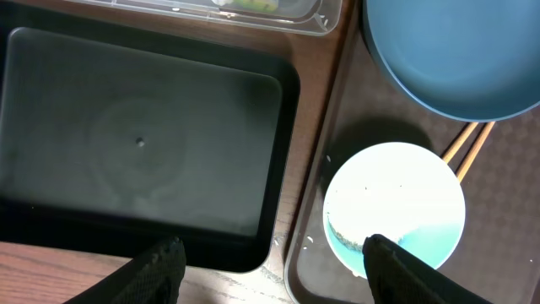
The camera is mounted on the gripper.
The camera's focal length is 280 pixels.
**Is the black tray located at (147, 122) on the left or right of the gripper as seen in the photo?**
Left.

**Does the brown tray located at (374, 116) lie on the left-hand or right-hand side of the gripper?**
Right.

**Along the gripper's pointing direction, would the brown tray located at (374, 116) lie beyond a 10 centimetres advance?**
Yes.

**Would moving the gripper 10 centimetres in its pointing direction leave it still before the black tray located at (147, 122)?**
Yes.

